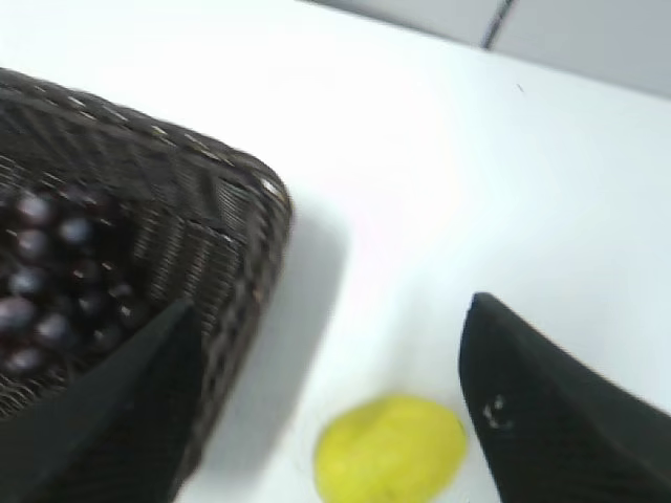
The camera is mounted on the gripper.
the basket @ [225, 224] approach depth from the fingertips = 19.4 cm.
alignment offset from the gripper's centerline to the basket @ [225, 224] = Left: 6.3 cm, then down: 5.4 cm.
